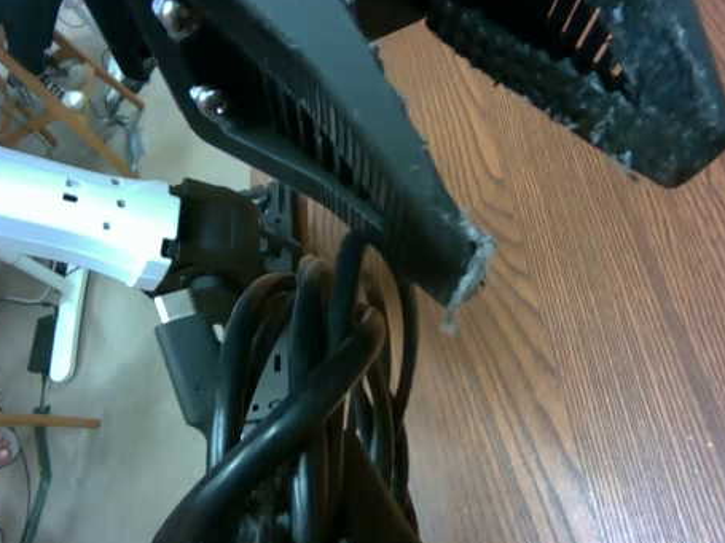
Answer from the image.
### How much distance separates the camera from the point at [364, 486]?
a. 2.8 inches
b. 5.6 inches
a

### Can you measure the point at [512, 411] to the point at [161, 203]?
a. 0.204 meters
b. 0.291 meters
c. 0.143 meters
b

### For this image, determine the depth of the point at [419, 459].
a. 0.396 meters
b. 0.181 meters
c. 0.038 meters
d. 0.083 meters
a

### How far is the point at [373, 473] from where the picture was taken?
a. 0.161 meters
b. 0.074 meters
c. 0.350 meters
b

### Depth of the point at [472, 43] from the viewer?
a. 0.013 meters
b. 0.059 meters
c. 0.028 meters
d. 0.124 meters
d

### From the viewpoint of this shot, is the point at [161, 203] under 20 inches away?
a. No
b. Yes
b

